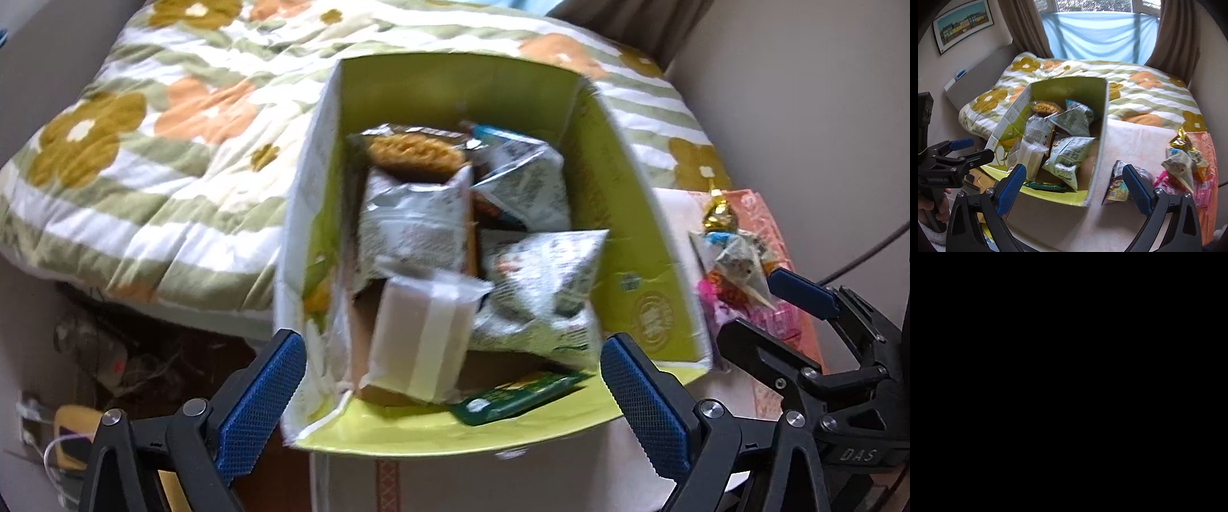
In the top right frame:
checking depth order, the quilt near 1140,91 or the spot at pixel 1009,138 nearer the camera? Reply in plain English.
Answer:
The spot at pixel 1009,138 is nearer.
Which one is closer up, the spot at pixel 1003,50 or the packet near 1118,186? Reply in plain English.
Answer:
That would be the packet near 1118,186.
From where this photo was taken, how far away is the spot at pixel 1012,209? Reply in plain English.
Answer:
About 24.3 centimetres from the camera.
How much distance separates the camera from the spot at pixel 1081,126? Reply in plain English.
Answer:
It's roughly 28.0 centimetres from the lens.
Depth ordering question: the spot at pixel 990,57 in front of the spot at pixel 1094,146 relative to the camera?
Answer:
no
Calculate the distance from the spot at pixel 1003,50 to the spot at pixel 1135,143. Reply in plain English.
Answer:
They're about 156.9 centimetres apart.
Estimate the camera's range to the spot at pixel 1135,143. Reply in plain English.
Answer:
I'd say 30.7 centimetres.
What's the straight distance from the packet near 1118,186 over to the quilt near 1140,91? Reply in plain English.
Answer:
I get 74.3 centimetres.
